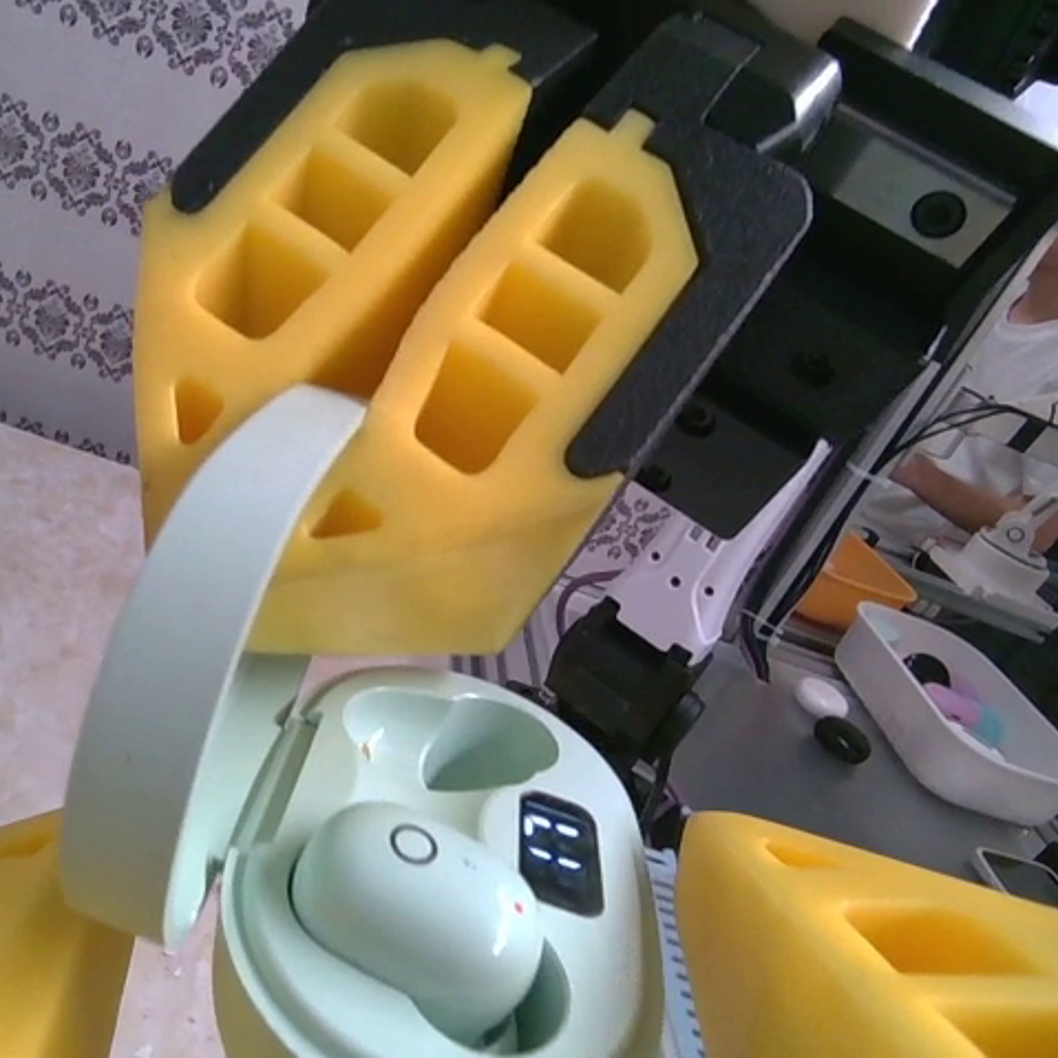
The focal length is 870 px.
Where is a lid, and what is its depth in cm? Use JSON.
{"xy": [180, 732], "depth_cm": 6.0}
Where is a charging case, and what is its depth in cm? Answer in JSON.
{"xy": [188, 791], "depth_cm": 6.0}
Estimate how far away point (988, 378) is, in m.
1.254
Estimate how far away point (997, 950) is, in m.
0.066
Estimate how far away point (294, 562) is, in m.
0.081
